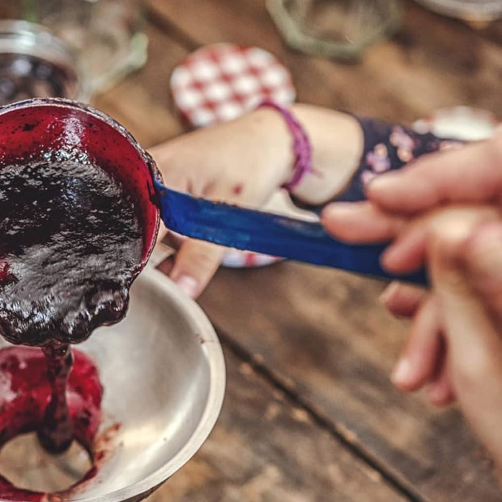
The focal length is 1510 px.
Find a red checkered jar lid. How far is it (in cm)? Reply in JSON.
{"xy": [228, 83], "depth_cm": 88.4}
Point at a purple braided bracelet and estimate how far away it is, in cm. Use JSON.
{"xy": [297, 144], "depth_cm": 75.7}
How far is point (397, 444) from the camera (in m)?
0.752
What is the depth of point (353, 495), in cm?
73.3
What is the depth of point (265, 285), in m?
0.807
